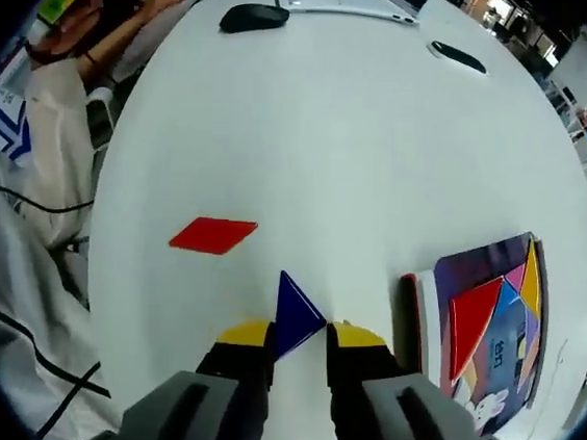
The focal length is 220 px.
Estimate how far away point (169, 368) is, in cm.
10.9
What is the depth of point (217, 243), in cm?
13.5
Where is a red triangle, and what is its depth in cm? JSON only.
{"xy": [473, 318], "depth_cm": 10.2}
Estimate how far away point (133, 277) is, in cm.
12.6
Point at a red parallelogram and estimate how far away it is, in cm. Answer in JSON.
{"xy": [212, 234], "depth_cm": 13.7}
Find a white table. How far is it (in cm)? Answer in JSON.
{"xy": [315, 147], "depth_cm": 15.5}
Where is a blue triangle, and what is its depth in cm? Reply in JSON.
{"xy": [298, 324], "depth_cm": 12.1}
